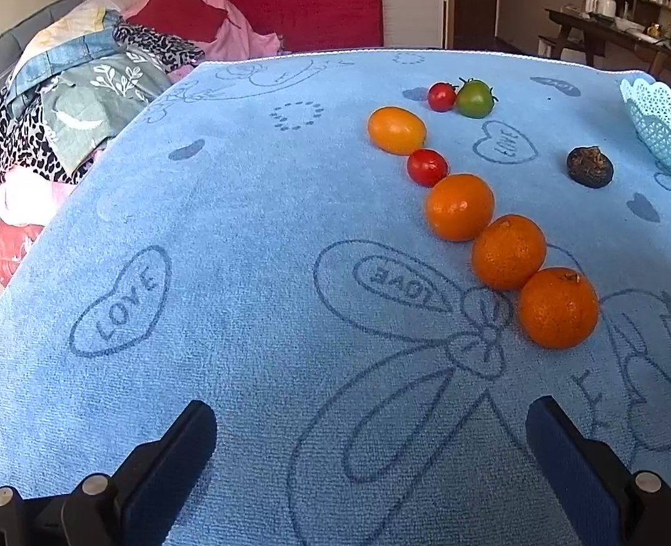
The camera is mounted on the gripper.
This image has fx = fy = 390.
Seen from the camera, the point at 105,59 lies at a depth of 0.807 m.
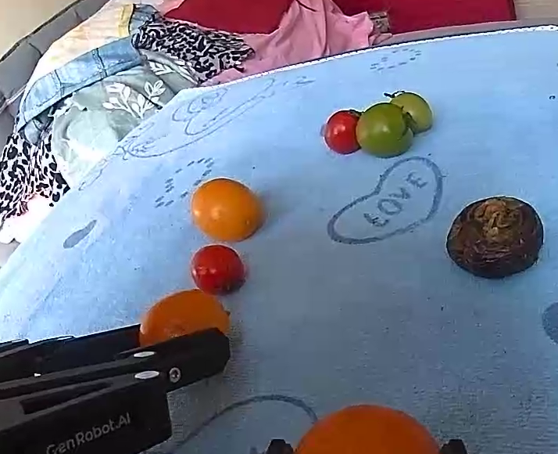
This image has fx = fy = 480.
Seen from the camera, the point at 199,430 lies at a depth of 0.179 m.
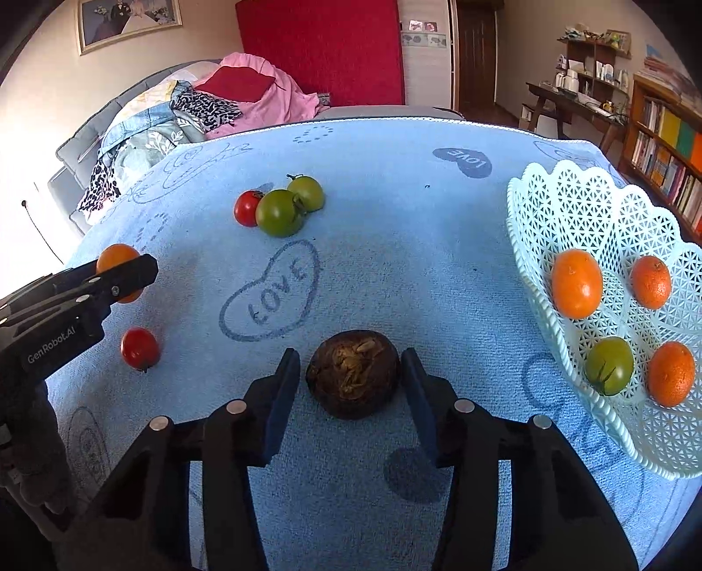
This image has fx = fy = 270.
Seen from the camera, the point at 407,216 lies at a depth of 0.191 m.
